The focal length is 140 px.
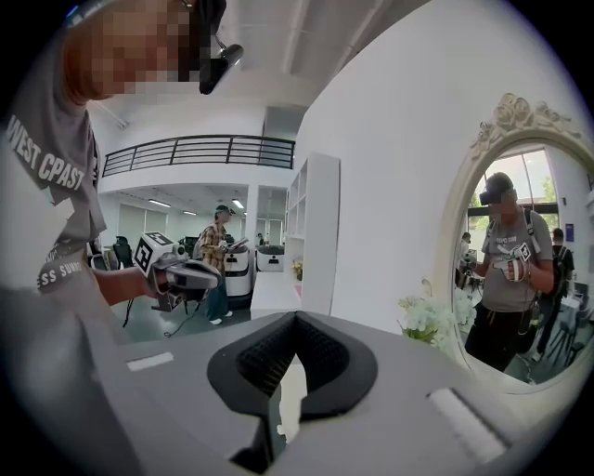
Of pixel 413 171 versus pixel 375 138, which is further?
pixel 375 138

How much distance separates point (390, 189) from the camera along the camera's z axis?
520 millimetres

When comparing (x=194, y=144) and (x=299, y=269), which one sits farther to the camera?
(x=194, y=144)

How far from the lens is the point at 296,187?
1427 mm

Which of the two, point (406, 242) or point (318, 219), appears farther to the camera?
point (318, 219)

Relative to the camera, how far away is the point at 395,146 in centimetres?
46.1

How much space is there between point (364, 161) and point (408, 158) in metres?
0.31

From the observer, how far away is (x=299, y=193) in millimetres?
1176

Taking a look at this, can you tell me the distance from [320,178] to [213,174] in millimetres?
2764

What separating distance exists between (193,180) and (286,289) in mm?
3050

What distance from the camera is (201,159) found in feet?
8.53

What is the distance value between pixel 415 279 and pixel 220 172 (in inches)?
135.87

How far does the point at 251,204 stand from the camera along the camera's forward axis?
276.9cm

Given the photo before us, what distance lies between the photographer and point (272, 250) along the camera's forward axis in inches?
87.60

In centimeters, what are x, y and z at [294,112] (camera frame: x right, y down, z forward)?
(-9.2, -365.8, 322.4)

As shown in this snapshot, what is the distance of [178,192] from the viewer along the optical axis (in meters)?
3.11

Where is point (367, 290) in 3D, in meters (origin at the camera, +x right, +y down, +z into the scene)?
(0.349, 0.254, 0.645)
